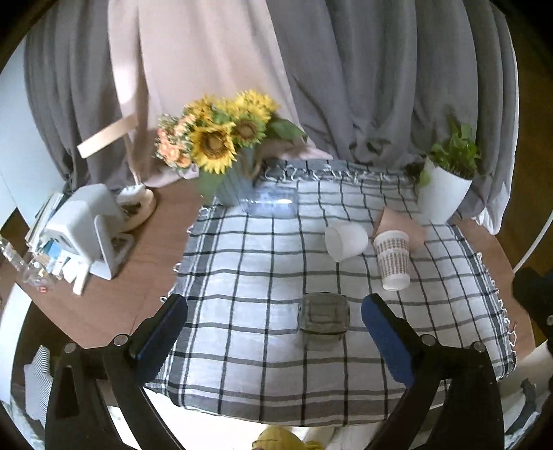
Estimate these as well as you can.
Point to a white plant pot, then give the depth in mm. 444,194, 371 millimetres
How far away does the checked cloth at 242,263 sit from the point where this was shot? The distance from the camera to the checked cloth at 242,263 comes out to 390 millimetres.
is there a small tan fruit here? no
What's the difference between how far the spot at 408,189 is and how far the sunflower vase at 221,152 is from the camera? Along the optical axis, the spot at 408,189 is offset behind the sunflower vase at 221,152 by 186 millimetres.
